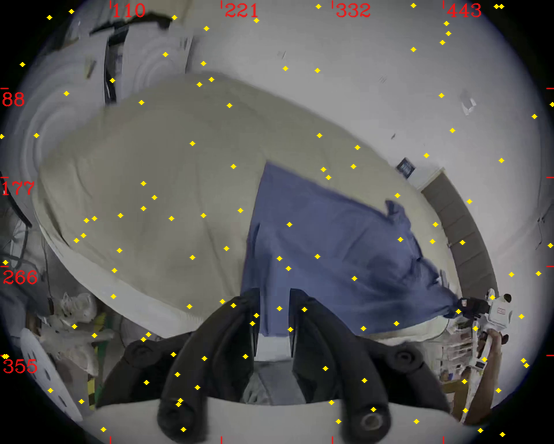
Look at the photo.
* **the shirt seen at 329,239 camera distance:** 0.320 m
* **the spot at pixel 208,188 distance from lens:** 0.275 m
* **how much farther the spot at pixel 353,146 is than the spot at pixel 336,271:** 0.467 m
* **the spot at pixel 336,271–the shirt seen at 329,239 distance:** 0.068 m
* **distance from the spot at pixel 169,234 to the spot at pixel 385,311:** 0.456 m
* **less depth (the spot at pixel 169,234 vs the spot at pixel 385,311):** The spot at pixel 169,234
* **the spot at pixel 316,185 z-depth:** 0.393 m
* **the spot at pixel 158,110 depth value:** 0.332 m
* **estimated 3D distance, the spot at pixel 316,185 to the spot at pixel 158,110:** 0.526 m
